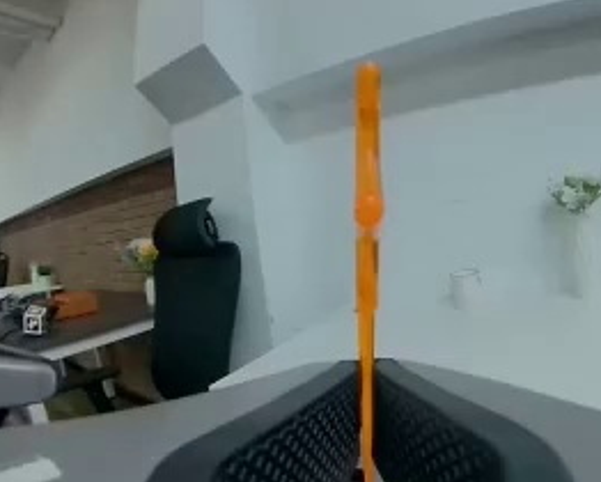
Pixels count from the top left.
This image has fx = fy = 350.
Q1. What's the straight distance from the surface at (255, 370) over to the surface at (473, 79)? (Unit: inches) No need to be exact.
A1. 37 inches

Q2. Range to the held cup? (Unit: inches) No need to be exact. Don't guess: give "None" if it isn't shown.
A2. None

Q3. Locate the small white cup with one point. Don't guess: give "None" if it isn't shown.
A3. (471, 290)

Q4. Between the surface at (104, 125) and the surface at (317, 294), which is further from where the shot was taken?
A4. the surface at (104, 125)

